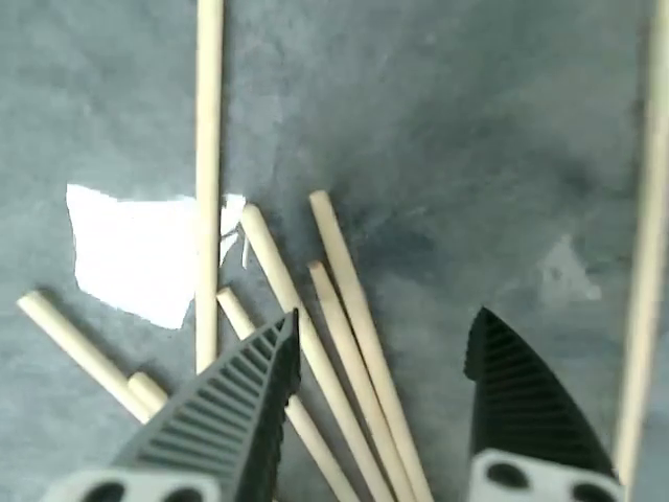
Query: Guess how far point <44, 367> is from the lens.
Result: 13.9 cm.
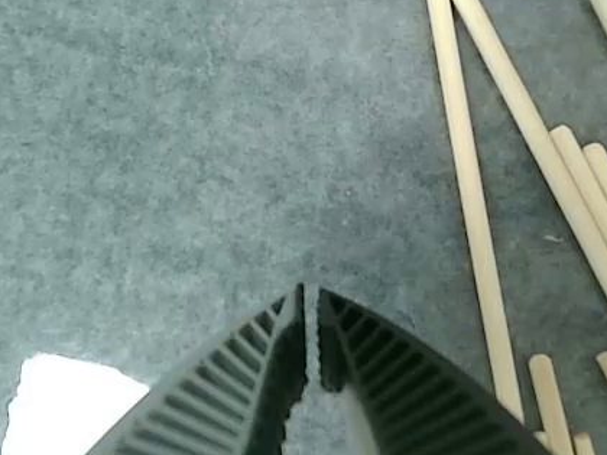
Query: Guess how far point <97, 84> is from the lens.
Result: 16.7 cm.
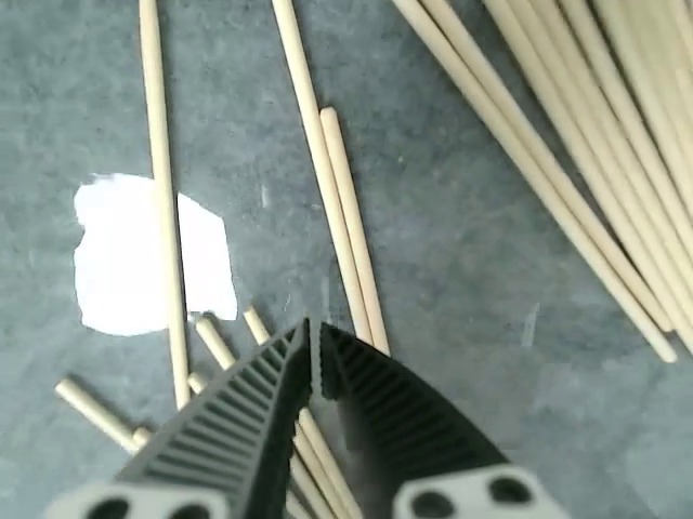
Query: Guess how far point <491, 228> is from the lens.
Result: 18.4 cm.
